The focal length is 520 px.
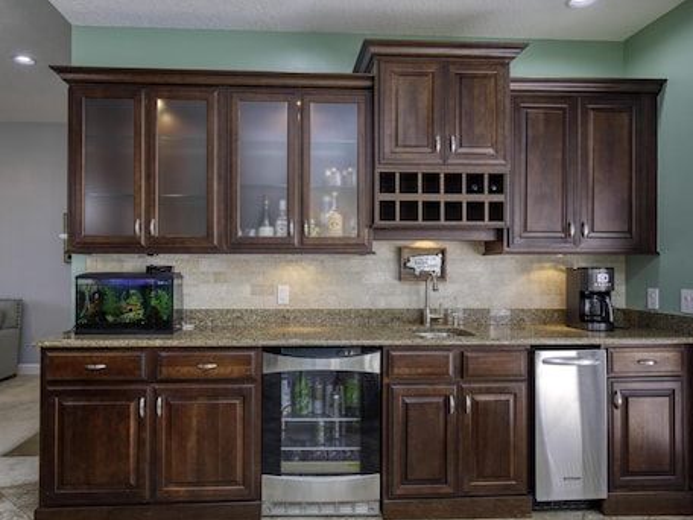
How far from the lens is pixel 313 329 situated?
3095 mm

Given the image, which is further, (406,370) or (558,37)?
(558,37)

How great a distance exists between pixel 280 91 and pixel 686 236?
2.40 m

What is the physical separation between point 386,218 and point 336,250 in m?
0.35

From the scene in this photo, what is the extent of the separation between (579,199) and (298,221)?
1.68 m

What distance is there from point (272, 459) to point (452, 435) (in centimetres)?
94

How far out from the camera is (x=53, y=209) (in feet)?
19.9

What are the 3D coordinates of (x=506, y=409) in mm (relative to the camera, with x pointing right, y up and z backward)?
(834, -783, -2758)

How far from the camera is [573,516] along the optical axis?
2.80 metres

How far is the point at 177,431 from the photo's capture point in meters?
2.61

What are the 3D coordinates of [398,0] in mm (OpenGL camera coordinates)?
(291, 1456, -2963)

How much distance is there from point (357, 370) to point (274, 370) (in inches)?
17.0

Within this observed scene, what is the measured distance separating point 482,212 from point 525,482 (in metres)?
1.50

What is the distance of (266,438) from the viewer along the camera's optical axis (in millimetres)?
2670

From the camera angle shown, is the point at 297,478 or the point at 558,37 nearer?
the point at 297,478

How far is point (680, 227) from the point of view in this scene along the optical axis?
3.01m

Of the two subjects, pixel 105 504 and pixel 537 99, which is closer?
pixel 105 504

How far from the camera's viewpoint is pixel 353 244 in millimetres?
3006

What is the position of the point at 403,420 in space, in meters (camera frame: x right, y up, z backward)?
(0.29, -0.83, -2.71)

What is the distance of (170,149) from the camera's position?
2.93 m

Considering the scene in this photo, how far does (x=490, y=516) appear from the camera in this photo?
2.75 metres
